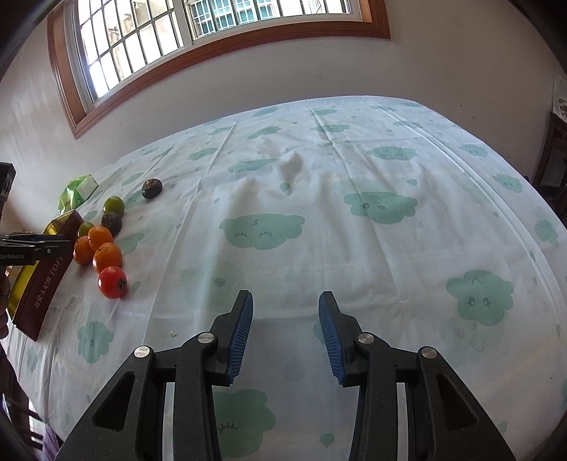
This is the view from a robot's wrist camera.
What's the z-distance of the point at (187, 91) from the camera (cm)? 64.4 centimeters
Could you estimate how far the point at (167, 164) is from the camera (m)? 0.372 meters
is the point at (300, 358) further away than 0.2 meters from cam Nope
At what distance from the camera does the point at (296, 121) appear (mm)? 392 millimeters
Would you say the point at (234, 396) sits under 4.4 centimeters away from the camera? Nope
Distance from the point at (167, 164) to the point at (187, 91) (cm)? 52.6 centimeters
